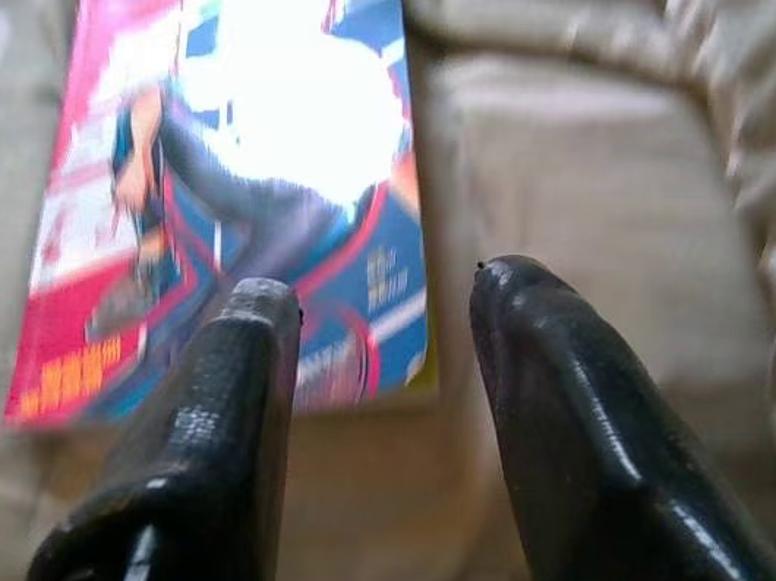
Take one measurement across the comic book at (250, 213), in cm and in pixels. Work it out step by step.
Real size ≈ 14.3 cm
Endpoints: (41, 213), (418, 213)
Apparent size = 418 − 41 = 377 px
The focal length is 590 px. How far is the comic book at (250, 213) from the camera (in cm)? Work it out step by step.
Depth = focal length × real size ÷ apparent size = 590 × 14.3 ÷ 377 = 22.4 cm
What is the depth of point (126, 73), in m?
0.247
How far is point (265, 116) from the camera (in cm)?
23.0
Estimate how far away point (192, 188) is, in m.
0.222
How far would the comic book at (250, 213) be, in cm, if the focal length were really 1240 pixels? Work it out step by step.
Depth = focal length × real size ÷ apparent size = 1240 × 14.3 ÷ 377 = 47.0 cm
